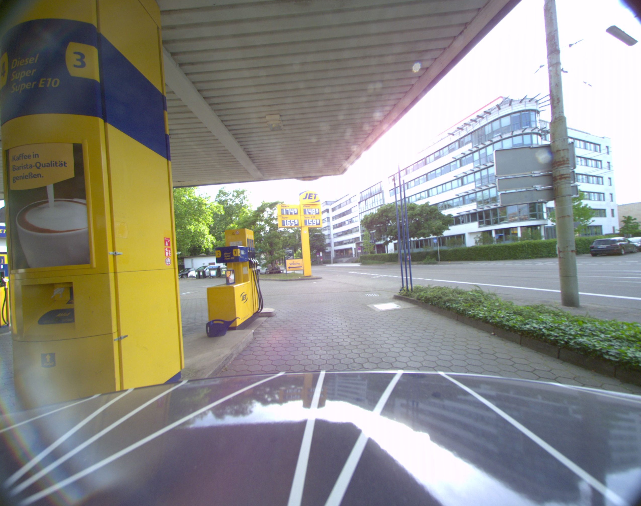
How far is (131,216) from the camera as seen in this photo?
7.43ft

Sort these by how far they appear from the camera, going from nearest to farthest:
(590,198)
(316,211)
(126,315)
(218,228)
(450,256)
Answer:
(126,315) < (316,211) < (450,256) < (590,198) < (218,228)

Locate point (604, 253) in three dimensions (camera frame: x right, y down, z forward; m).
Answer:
(26.01, 0.08, 20.59)

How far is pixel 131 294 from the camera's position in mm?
2200

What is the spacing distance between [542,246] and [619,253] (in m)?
5.01

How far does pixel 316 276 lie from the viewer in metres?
23.2

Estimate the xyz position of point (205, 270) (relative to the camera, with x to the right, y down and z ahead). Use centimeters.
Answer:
(-1358, 210, 2753)

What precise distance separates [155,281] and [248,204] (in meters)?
62.2

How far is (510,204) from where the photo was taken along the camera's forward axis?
622cm

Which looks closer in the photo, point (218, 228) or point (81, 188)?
point (81, 188)

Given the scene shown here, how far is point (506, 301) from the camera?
7.58 m

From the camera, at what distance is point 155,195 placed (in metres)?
2.61

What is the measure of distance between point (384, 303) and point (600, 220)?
6130cm

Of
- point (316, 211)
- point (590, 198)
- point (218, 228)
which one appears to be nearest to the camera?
point (316, 211)

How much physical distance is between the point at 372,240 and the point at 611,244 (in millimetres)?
40596

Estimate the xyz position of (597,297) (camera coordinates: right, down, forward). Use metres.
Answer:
(9.22, 1.47, 7.47)

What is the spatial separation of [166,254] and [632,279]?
55.5 ft

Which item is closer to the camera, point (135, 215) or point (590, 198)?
point (135, 215)

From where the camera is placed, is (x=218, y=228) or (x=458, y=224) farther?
(x=218, y=228)

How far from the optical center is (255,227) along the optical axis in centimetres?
2905

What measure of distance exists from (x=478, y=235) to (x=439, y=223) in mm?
12774

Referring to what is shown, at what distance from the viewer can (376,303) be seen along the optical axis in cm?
827

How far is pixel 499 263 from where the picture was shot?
22.9 meters
